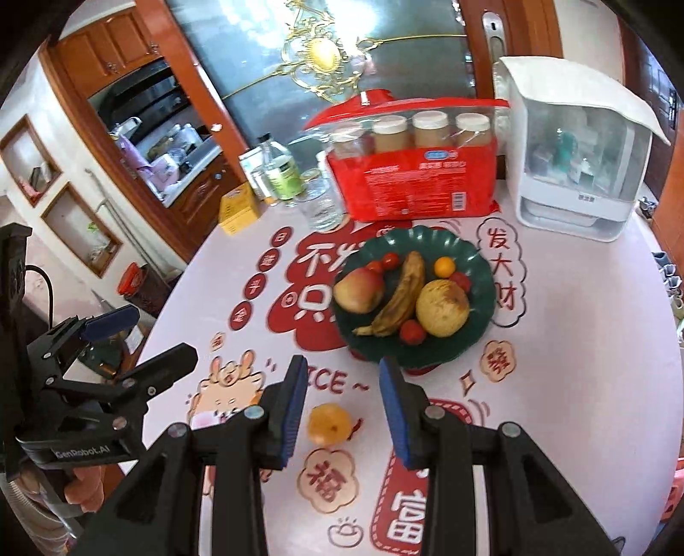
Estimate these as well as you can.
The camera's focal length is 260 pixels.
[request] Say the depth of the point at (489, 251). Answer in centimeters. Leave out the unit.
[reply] 37.9
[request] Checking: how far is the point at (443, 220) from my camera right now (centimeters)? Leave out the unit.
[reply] 44.8
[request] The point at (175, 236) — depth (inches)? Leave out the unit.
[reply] 46.7
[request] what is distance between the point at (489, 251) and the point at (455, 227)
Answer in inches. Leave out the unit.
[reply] 3.2
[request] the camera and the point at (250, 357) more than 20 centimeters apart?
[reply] Yes
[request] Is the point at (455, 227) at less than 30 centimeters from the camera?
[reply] No
